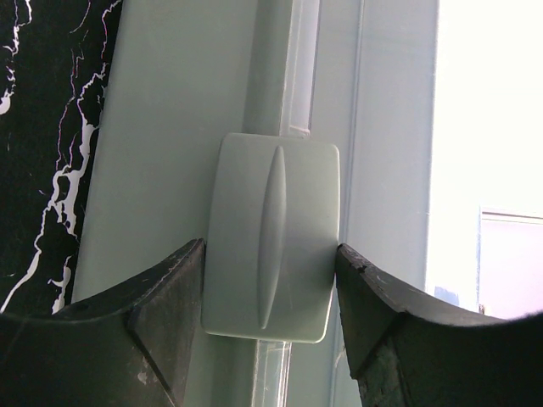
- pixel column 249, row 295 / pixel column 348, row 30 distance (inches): 6
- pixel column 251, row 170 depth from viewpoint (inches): 6
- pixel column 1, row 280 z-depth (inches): 5
